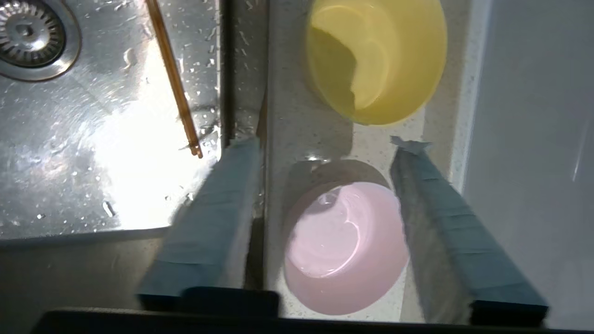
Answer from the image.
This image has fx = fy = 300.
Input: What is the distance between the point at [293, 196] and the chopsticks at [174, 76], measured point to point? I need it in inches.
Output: roughly 10.3 in
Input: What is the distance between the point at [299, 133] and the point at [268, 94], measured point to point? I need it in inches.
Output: roughly 1.7 in
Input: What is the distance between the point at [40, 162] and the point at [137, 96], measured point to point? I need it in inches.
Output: roughly 5.9 in
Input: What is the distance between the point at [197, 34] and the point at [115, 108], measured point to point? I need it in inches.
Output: roughly 5.9 in
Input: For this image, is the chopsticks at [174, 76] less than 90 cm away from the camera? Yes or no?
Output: yes
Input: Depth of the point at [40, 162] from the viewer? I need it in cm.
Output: roughly 39.0 cm
